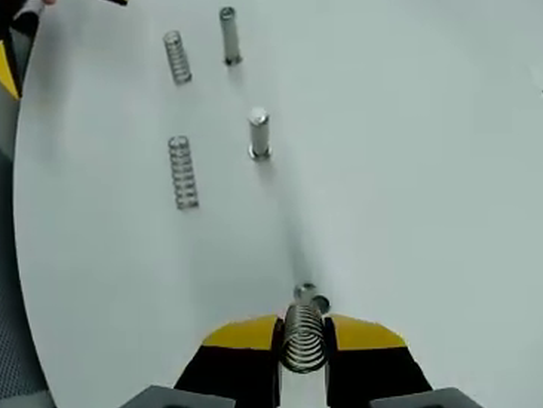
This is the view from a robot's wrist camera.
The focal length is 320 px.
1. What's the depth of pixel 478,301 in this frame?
20.7 cm
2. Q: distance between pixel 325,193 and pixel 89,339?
21.3 cm
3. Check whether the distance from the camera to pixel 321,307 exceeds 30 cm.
No
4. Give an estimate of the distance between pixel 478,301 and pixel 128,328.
27.1 cm
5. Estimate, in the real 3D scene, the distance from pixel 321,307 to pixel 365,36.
23.8 cm
